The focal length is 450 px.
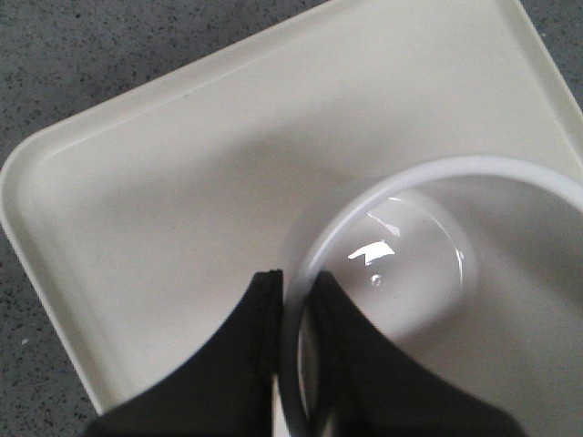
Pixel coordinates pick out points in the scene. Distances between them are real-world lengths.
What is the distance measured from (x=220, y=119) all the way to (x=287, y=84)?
1.66 inches

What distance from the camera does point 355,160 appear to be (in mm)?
250

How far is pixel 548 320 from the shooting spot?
14.8 centimetres

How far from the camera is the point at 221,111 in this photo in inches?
9.50

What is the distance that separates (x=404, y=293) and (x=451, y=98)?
13.4 centimetres

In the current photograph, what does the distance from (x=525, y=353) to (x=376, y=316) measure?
0.178 ft

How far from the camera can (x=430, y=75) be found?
10.33 inches

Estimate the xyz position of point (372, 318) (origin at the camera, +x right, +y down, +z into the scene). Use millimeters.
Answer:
(33, 49, 184)

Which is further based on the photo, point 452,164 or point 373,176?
point 373,176

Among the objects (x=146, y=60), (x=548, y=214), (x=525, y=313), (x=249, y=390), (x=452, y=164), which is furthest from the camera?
(x=146, y=60)

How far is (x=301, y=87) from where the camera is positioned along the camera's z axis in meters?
0.250

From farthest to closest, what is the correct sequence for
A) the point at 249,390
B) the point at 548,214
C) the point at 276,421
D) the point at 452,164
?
the point at 276,421 > the point at 548,214 > the point at 452,164 > the point at 249,390

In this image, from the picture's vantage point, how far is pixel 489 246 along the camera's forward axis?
0.549ft

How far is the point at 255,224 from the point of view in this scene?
9.40 inches

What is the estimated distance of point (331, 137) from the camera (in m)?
0.250

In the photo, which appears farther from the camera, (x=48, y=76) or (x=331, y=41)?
(x=331, y=41)

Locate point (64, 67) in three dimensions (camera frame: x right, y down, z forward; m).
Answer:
(-0.118, -0.067, 0.233)

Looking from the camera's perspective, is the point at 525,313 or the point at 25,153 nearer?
the point at 525,313

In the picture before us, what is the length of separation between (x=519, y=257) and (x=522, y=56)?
168 millimetres

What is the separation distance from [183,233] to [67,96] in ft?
0.301

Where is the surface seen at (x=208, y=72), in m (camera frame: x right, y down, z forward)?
(-0.044, -0.066, 0.236)

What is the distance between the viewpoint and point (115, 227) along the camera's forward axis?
22.8 centimetres

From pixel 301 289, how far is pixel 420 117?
18.4 centimetres
